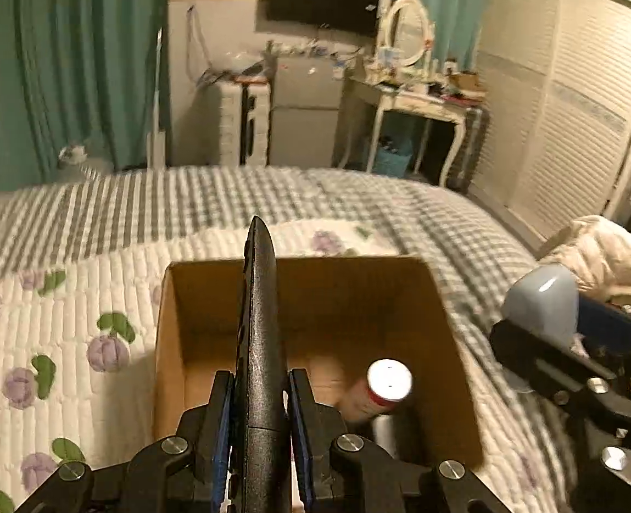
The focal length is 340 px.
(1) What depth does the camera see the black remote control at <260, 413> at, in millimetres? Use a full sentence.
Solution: In camera coordinates, the black remote control at <260, 413> has a depth of 89 mm.
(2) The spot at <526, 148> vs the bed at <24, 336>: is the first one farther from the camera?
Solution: yep
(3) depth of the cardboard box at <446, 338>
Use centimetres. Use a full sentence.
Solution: The distance between the lens and the cardboard box at <446, 338> is 25.4 cm.
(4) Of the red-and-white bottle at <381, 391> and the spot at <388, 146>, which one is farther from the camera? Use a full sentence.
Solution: Of the spot at <388, 146> and the red-and-white bottle at <381, 391>, the one sitting further away is the spot at <388, 146>.
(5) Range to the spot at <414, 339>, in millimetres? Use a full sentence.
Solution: The z-distance from the camera to the spot at <414, 339> is 298 mm.
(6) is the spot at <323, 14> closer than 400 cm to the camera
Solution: yep
